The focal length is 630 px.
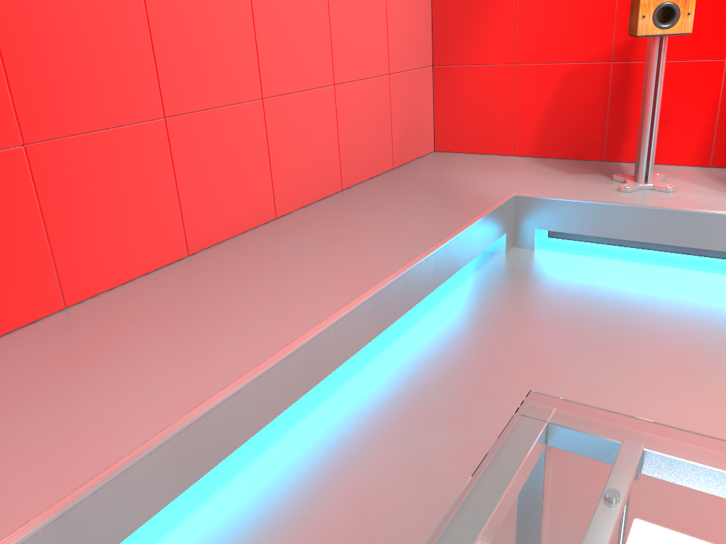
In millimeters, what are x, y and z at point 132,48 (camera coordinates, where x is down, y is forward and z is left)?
(-705, 1983, 728)

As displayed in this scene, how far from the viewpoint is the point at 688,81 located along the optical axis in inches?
118

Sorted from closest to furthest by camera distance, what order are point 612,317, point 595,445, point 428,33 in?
point 595,445, point 612,317, point 428,33

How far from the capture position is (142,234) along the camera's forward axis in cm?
212

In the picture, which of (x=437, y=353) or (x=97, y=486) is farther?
(x=437, y=353)

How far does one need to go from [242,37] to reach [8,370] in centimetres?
144

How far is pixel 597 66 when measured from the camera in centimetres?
319

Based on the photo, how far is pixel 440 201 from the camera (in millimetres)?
2797

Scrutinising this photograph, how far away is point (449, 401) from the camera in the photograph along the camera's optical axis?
178 centimetres

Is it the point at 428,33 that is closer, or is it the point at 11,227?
the point at 11,227

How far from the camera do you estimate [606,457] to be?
48 cm

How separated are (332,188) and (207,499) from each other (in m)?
1.82

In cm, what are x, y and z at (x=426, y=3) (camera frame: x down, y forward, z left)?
(-149, 349, -35)

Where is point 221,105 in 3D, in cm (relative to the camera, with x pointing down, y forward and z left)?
(-62, 233, 53)

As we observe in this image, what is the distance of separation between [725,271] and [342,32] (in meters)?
1.93

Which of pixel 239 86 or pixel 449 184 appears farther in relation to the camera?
pixel 449 184

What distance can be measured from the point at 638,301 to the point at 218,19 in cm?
184

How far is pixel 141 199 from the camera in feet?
6.88

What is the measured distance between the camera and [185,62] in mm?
2164

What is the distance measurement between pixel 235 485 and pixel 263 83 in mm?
1612

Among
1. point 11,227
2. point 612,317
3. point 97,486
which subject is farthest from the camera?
point 612,317

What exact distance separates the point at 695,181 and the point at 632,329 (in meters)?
1.13

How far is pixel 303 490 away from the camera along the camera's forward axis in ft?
4.83
